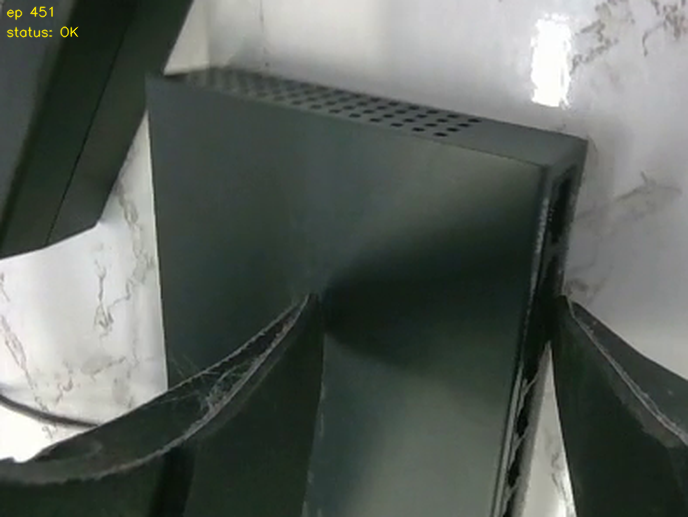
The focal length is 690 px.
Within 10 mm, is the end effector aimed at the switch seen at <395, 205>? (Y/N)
N
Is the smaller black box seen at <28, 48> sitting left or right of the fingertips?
Left
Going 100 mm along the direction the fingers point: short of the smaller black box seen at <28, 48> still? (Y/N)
N
